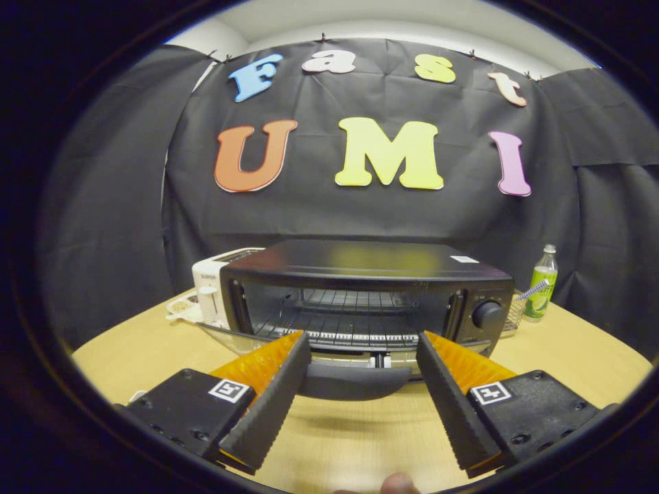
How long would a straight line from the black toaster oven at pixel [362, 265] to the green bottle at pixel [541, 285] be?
335mm
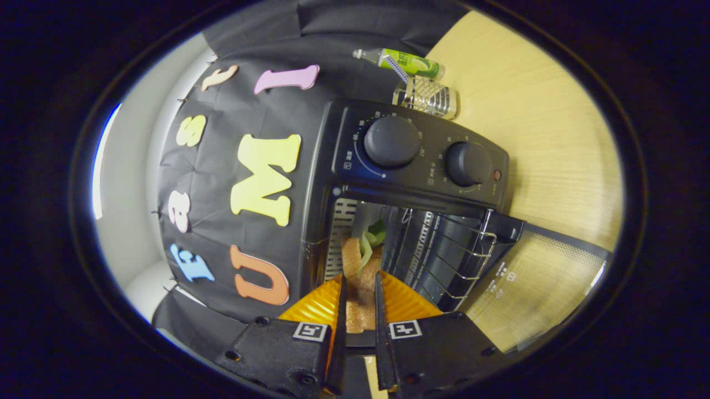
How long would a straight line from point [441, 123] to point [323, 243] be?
120mm
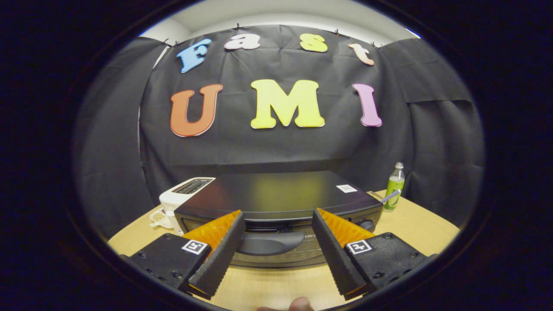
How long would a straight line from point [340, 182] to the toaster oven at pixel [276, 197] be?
151mm
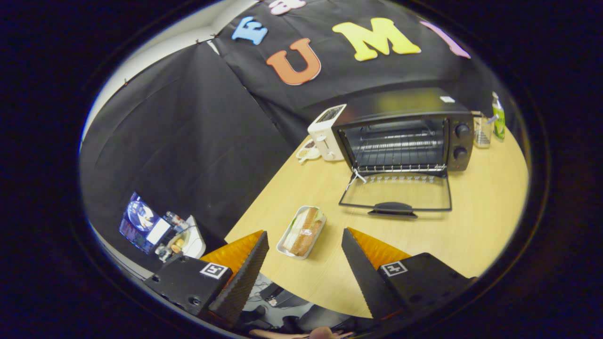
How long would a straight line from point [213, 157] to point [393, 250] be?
1011mm
